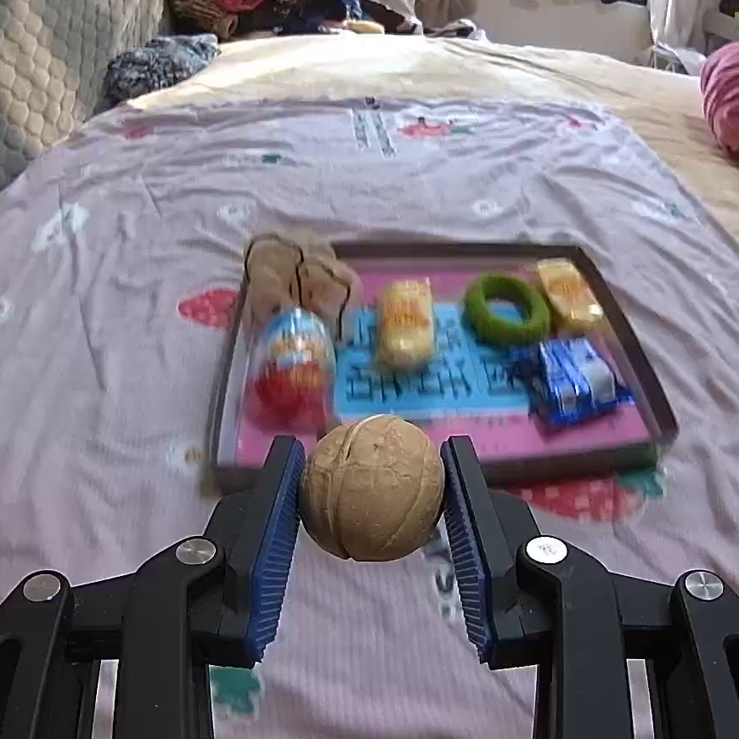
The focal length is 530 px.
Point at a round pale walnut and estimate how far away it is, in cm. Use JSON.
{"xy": [373, 487], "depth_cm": 10.1}
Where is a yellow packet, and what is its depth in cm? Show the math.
Position in the image: (407, 324)
Edge pixels: (377, 326), (435, 324)
Size in pixels = √((435 − 377)² + (326 − 324)²) = 58 px
Actual size ≈ 4.2 cm
Depth = focal length × actual size ÷ size in pixels = 530 × 4.2 ÷ 58 = 38.4 cm
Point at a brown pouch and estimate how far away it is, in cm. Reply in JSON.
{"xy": [296, 269], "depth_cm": 40.5}
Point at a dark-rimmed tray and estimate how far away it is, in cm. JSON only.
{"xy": [624, 336], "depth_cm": 38.6}
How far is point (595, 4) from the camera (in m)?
2.337
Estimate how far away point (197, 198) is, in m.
0.570
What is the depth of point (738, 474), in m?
0.295
